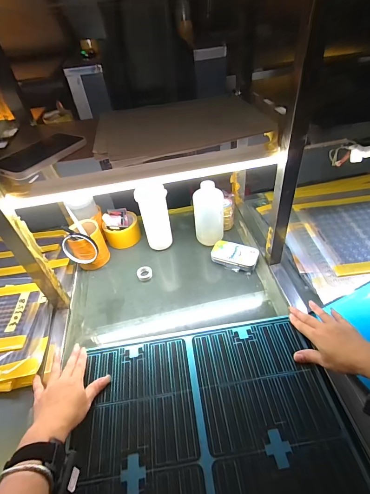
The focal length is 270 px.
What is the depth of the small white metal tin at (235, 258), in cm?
68.5
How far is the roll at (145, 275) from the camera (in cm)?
67.5
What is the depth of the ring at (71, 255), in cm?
65.6
